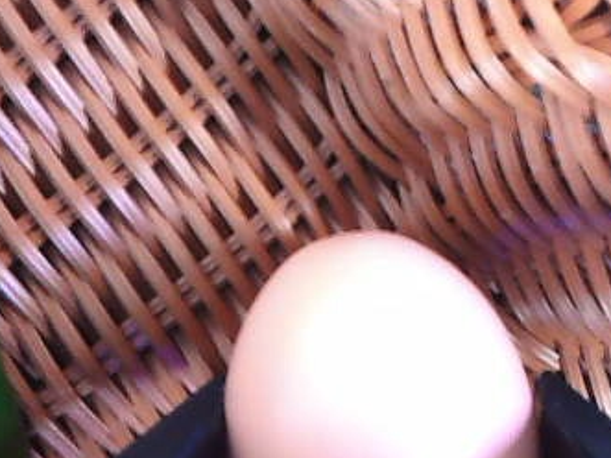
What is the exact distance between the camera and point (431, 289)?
10.7 cm

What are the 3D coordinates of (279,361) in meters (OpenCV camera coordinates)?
(-0.003, 0.016, 0.105)

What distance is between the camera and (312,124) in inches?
5.60

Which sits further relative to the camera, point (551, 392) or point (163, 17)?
point (163, 17)

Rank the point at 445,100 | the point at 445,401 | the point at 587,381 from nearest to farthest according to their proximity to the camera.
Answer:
the point at 445,401, the point at 445,100, the point at 587,381

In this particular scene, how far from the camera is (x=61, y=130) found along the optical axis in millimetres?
136

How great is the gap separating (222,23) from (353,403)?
70mm

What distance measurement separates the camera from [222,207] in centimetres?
14.0

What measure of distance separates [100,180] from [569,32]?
77 millimetres

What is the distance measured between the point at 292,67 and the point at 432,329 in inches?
2.24

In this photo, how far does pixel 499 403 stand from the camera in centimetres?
10.1

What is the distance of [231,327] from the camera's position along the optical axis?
0.143 meters

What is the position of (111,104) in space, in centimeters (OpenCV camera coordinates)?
(-3.1, -2.0, 13.7)

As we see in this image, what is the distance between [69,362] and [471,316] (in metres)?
0.069

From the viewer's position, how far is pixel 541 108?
11.1 centimetres

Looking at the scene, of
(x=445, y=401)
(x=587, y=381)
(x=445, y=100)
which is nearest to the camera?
(x=445, y=401)

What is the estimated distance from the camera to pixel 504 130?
0.116 meters

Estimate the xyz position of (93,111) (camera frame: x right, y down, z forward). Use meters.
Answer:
(-0.033, -0.019, 0.137)

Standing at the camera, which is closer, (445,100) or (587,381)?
(445,100)

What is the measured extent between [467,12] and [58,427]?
92 millimetres

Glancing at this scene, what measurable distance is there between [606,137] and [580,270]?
1.14 inches

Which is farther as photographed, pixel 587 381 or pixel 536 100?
pixel 587 381

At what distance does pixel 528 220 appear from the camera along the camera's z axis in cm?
12.2
